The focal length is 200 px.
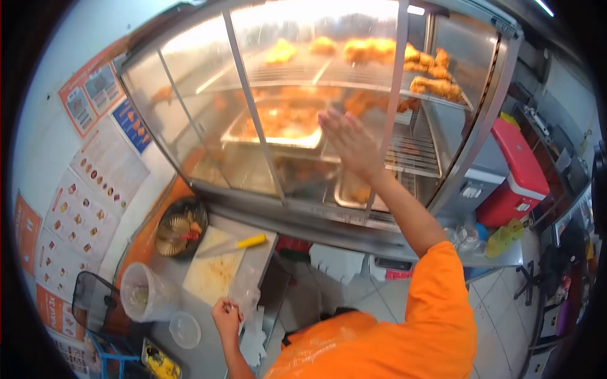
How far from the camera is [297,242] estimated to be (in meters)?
1.431

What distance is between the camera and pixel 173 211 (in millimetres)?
895

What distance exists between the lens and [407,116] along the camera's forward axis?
83.9 cm

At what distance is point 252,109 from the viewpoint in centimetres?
39.4

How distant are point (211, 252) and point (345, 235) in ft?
2.189

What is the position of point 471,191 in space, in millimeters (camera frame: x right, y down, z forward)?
(607, 5, 546)

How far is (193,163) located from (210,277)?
57.6 centimetres

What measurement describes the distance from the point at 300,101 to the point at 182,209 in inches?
32.26

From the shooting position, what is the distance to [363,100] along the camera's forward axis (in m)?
0.618

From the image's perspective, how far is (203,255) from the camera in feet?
2.534

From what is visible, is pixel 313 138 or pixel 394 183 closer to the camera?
pixel 394 183

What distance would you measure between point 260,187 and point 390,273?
1096mm

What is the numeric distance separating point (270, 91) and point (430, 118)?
65.2 cm

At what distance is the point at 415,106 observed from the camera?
63.4 centimetres

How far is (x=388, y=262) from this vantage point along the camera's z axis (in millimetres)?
1274

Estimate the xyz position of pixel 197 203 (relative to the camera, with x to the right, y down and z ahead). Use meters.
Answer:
(-0.583, 0.067, 0.887)

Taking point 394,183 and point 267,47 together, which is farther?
point 267,47

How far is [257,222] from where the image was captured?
2.893ft

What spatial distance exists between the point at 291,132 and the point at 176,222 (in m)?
0.776

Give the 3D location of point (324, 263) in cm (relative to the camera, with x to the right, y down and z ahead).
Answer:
(9.0, 47.9, 120.8)
